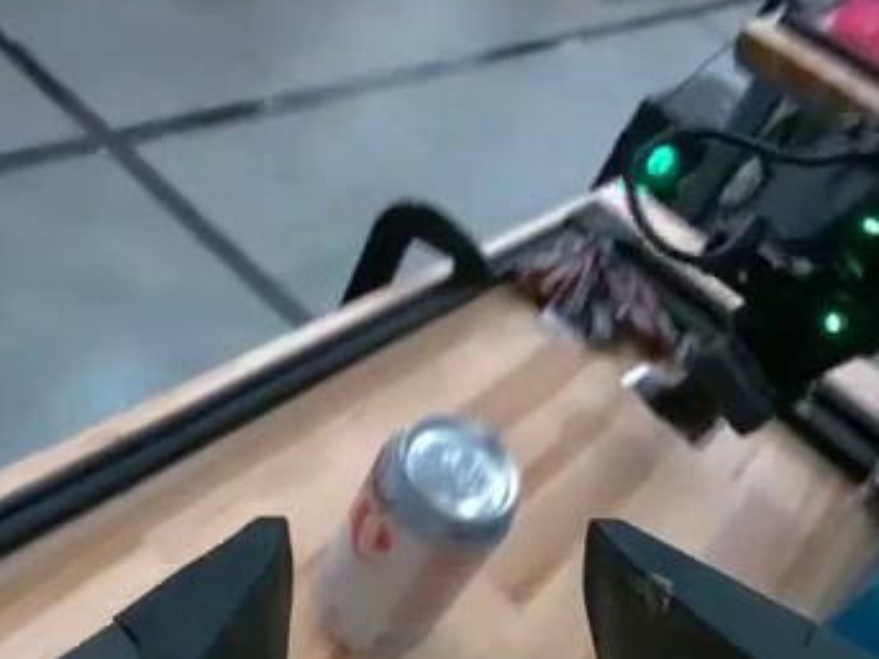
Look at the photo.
measured depth of the silver drink can near column 431, row 511 - 337 millimetres
